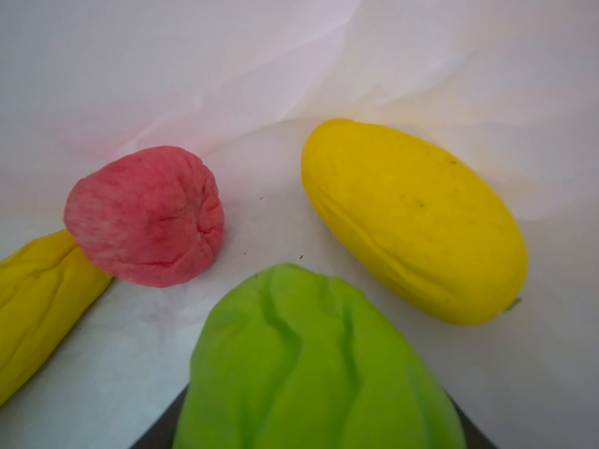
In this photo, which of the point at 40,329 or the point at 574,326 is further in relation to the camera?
the point at 40,329

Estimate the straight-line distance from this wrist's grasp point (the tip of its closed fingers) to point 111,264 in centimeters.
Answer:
9.2

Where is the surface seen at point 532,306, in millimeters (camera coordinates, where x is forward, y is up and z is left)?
(101, -32, -97)

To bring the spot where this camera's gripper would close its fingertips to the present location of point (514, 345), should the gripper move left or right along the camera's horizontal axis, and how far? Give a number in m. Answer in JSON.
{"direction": "right", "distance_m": 0.080}

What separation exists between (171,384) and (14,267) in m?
0.100

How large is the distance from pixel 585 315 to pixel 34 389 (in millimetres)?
262

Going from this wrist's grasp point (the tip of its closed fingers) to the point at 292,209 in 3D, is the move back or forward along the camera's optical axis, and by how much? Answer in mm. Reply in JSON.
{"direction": "forward", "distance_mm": 71}

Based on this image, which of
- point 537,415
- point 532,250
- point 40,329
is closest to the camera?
point 537,415

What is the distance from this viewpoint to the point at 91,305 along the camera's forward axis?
165mm

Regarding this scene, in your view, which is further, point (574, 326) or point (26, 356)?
point (26, 356)

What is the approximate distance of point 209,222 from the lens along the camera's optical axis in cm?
14.3

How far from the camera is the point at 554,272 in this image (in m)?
0.105

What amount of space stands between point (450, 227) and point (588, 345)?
0.068m

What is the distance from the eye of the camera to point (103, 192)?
106 millimetres

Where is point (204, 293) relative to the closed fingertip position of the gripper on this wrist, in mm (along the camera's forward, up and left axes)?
(53, 11, 58)

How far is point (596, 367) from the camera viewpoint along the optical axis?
86 mm

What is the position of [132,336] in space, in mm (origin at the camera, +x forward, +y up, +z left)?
(146, -57, 92)

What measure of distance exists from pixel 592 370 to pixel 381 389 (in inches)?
3.61

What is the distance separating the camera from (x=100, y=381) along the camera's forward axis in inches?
5.34

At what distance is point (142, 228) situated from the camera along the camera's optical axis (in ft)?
0.352

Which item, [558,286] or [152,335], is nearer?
[558,286]

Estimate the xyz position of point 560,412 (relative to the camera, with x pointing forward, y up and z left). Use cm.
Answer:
(8.3, -6.0, -8.9)

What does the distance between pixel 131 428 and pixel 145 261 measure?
0.070 m

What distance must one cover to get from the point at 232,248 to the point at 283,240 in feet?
0.111

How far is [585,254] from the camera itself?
106 mm

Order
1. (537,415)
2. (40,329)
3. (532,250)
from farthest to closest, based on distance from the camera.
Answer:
(40,329)
(532,250)
(537,415)

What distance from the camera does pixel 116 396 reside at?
5.06 inches
